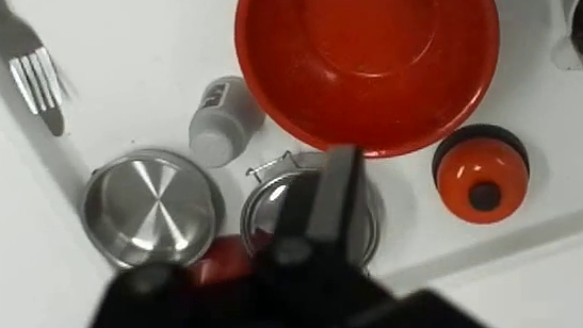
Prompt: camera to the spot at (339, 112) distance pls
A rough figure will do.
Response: 54 centimetres.

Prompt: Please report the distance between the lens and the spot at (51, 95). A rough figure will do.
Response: 60 centimetres.

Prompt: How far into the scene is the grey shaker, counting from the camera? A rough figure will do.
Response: 54 centimetres.

